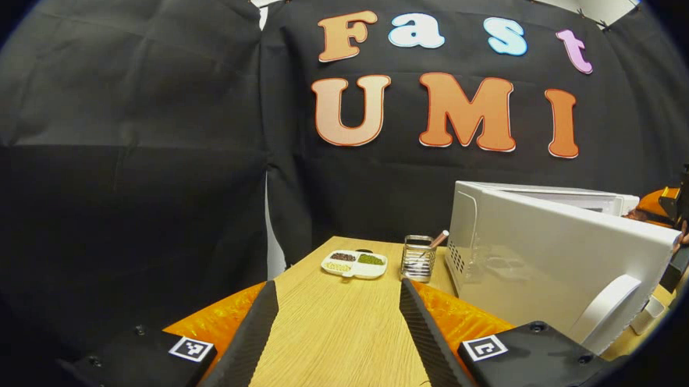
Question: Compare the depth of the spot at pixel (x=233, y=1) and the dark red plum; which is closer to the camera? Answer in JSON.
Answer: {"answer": null}

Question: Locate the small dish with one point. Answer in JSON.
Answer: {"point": [355, 264]}

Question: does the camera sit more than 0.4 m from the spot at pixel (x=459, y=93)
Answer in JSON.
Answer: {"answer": true}

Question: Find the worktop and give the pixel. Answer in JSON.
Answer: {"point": [342, 361]}

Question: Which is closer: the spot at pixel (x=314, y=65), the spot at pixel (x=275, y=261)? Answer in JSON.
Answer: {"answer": "spot at pixel (x=314, y=65)"}

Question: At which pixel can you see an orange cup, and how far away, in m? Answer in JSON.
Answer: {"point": null, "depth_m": null}

